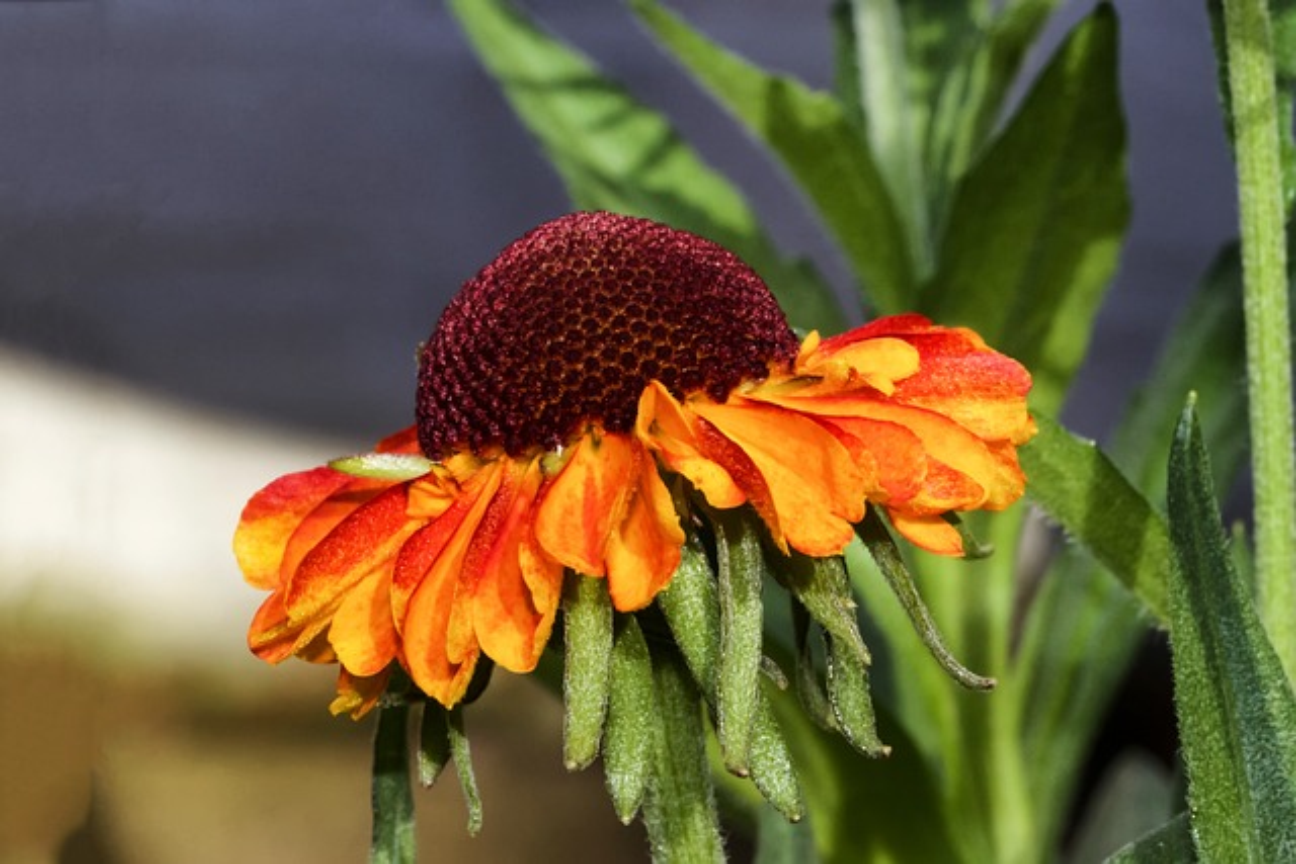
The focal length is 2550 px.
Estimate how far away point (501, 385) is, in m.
0.135
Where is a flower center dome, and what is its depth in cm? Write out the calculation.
Location: (592, 334)
Edge pixels: (422, 383), (762, 286)
Size in the image = √((762 - 422)² + (383 - 286)²) = 354 px
Physical size ≈ 1.9 cm
Distance from the camera = focal length · physical size / size in the image = 2550 · 1.9 / 354 = 13.7 cm
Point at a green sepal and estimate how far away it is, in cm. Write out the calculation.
Location: (738, 634)
Edge pixels: (736, 773), (740, 510)
Size in the image = √((740 - 736)² + (773 - 510)²) = 263 px
Physical size ≈ 1.3 cm
Distance from the camera = focal length · physical size / size in the image = 2550 · 1.3 / 263 = 12.6 cm
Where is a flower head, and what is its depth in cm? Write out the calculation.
Location: (612, 450)
Edge pixels: (241, 565), (1007, 359)
Size in the image = √((1007 - 241)² + (565 - 359)²) = 793 px
Physical size ≈ 4.1 cm
Distance from the camera = focal length · physical size / size in the image = 2550 · 4.1 / 793 = 13.2 cm
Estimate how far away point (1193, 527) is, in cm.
13.5
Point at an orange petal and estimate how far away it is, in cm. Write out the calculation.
Location: (442, 593)
Edge pixels: (426, 693), (482, 464)
Size in the image = √((482 - 426)² + (693 - 464)²) = 236 px
Physical size ≈ 1.2 cm
Distance from the camera = focal length · physical size / size in the image = 2550 · 1.2 / 236 = 13.0 cm
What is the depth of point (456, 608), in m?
0.125
